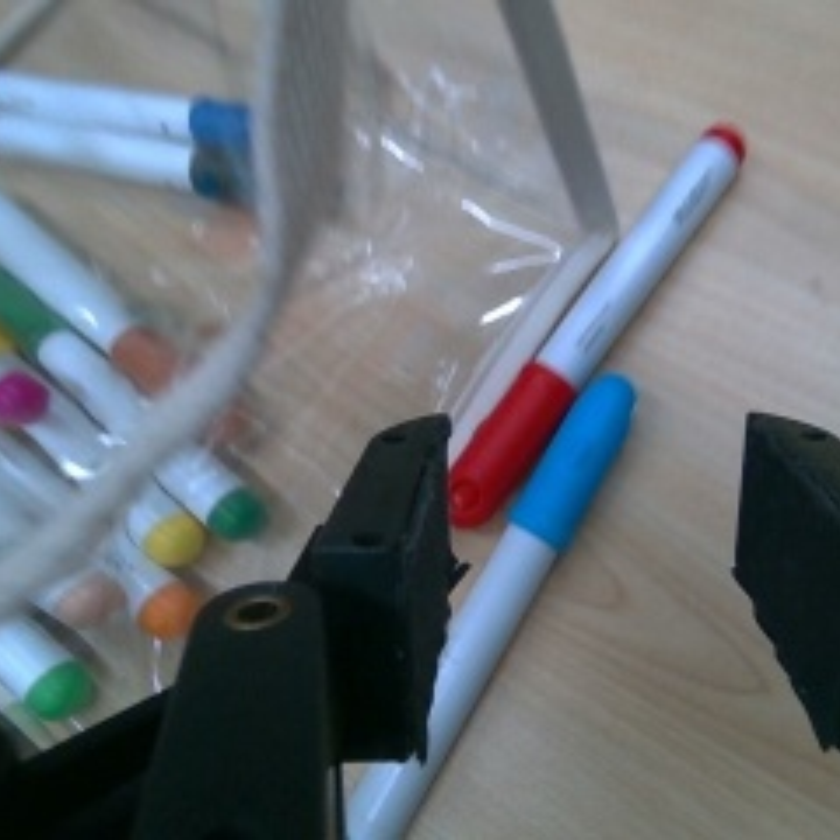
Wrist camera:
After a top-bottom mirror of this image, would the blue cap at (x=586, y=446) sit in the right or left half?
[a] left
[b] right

b

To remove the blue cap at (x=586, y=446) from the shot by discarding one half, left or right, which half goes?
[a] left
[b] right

b

